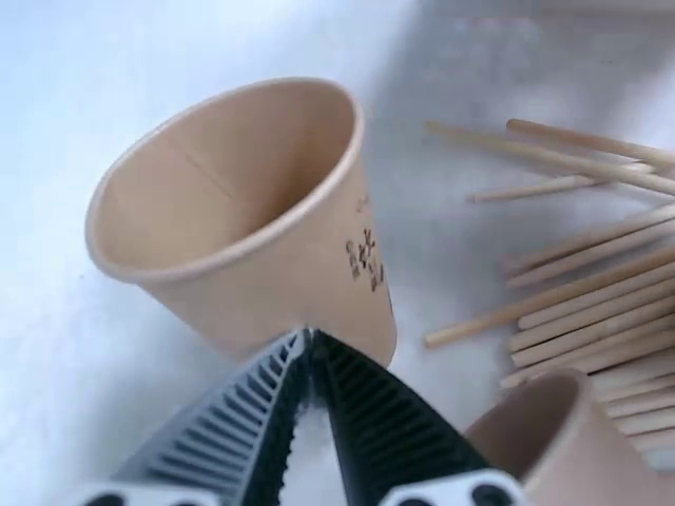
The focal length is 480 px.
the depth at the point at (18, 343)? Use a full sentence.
The point at (18, 343) appears at a camera distance of 0.189 m.
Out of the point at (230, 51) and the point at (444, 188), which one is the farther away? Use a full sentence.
Between the point at (230, 51) and the point at (444, 188), the one lying at greater depth is the point at (230, 51).
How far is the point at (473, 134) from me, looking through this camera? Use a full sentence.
The range from the camera to the point at (473, 134) is 0.186 m.
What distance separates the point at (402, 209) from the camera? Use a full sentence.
The point at (402, 209) lies at roughly 0.181 m from the camera.
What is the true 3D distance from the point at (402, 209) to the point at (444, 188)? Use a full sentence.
Between the point at (402, 209) and the point at (444, 188), the distance is 0.018 m.
